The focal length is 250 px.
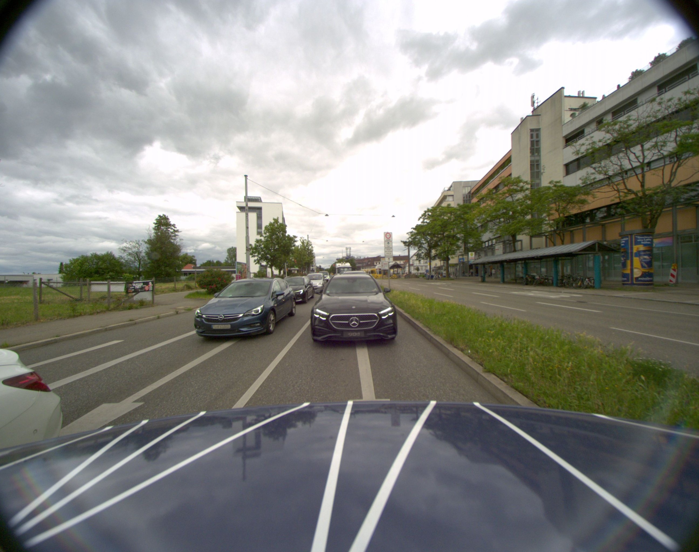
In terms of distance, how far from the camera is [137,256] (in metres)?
46.0

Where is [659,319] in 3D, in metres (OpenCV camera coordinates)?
(11.41, 1.52, 9.07)

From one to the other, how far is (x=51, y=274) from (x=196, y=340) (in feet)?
229

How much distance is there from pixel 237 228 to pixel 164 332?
2956 inches

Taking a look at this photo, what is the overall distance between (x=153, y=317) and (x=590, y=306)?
2065 centimetres

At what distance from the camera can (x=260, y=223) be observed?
7780cm

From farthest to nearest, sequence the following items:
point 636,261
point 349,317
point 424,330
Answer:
point 636,261 > point 424,330 > point 349,317

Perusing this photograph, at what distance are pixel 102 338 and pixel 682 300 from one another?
25.5 m

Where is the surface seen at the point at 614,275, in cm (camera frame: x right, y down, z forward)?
(2766, -34, 2572)

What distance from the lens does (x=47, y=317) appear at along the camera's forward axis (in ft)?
29.5

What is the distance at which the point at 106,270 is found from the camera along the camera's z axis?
39.7 m

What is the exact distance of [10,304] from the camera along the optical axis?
12.1m

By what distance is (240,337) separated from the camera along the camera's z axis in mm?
5453

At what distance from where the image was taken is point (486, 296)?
56.3 feet

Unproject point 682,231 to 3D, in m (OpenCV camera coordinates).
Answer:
(28.09, -3.96, 20.78)

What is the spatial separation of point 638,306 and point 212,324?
18811 mm

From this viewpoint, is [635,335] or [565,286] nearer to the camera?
[635,335]

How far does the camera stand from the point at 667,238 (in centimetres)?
1993

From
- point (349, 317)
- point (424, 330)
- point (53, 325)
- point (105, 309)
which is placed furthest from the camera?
point (105, 309)

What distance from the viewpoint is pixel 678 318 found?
929 cm

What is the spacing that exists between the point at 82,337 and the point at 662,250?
38.9 meters

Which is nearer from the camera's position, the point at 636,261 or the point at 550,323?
the point at 550,323

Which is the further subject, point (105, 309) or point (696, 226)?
point (696, 226)
